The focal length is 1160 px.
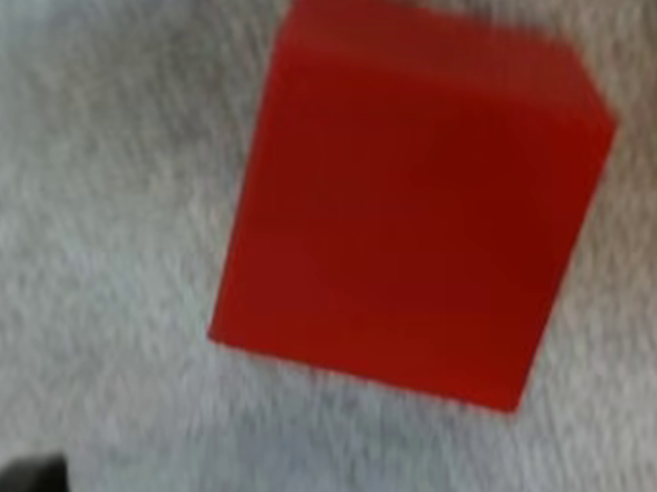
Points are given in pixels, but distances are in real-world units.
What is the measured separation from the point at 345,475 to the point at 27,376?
5.5 centimetres

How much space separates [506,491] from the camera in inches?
7.77

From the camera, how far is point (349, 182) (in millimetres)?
135

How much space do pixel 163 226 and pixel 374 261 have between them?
5.3 centimetres

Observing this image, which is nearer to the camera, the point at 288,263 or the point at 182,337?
the point at 288,263

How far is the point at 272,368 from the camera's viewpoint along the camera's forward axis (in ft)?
0.62

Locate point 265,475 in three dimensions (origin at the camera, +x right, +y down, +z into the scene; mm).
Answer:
(-11, 39, 198)

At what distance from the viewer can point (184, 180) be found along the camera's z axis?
178 mm

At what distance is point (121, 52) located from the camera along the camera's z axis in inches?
6.73

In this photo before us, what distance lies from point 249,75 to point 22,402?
0.07 metres

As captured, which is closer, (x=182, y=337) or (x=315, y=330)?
(x=315, y=330)

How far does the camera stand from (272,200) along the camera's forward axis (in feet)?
0.45

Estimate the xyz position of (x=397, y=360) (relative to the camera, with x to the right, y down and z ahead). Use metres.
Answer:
(0.009, 0.014, 0.144)

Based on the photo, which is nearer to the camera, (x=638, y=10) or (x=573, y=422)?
(x=638, y=10)

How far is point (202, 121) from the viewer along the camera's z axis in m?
0.17

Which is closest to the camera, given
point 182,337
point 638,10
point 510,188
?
point 510,188

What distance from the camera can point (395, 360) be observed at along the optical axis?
0.472 ft

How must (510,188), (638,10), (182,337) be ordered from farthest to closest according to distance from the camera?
1. (182,337)
2. (638,10)
3. (510,188)

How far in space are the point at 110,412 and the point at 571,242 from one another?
9.1 cm

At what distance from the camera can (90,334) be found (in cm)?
18.9

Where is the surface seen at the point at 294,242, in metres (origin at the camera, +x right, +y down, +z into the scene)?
(-0.004, 0.000, 0.138)

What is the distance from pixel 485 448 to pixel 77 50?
0.301 ft

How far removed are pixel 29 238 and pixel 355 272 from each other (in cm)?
6.6
